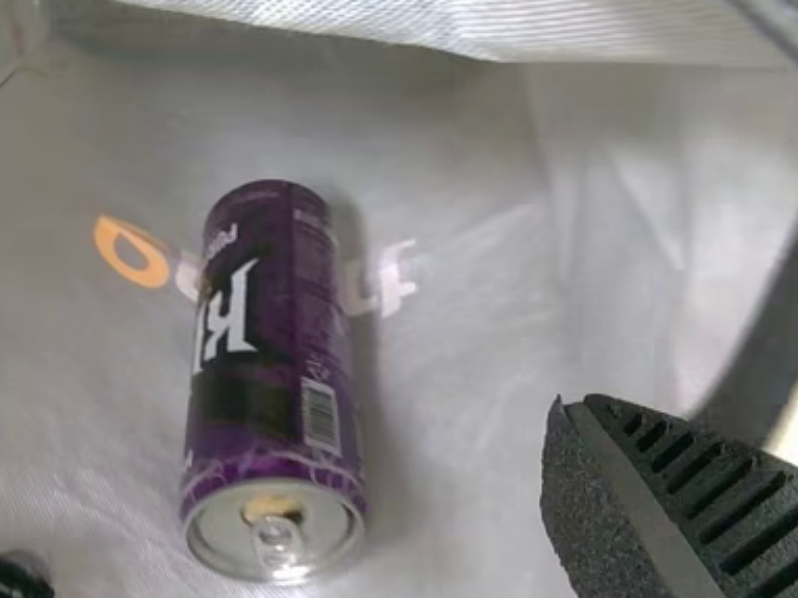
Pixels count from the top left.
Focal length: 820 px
Hey, how wide's the can?
[A] 5.4 cm [B] 7.9 cm [C] 3.8 cm [D] 11.4 cm
=> A
For this image, determine the depth of the can.
[A] 93.9 cm [B] 14.5 cm [C] 50.4 cm [D] 27.1 cm
=> D
